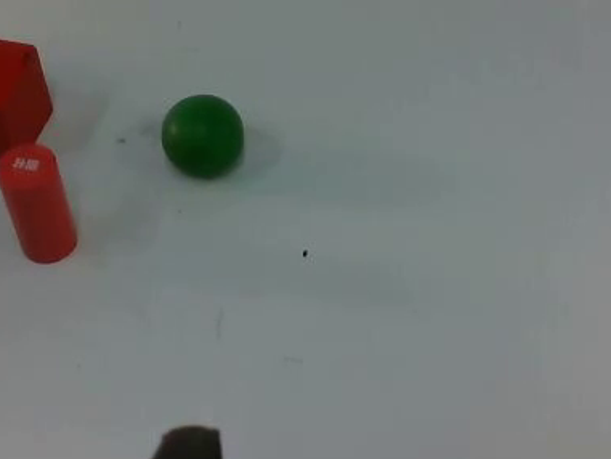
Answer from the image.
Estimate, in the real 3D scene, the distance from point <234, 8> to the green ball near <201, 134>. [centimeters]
About 15.4 centimeters apart.
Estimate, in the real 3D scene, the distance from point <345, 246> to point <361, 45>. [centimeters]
About 16.2 centimeters apart.
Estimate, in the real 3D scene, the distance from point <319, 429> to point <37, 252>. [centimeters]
About 16.9 centimeters apart.
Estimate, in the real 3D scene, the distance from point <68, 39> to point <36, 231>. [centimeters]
About 17.8 centimeters apart.
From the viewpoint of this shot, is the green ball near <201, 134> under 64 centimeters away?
yes
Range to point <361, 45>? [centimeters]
About 60.4 centimeters from the camera.
